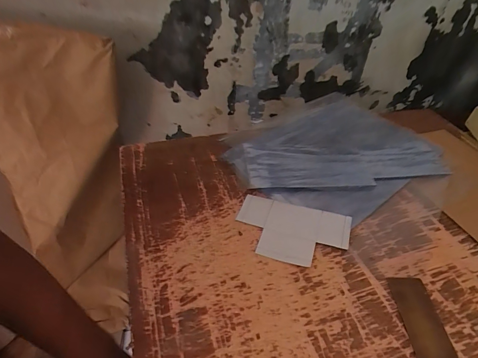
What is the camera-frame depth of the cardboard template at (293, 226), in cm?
46.0
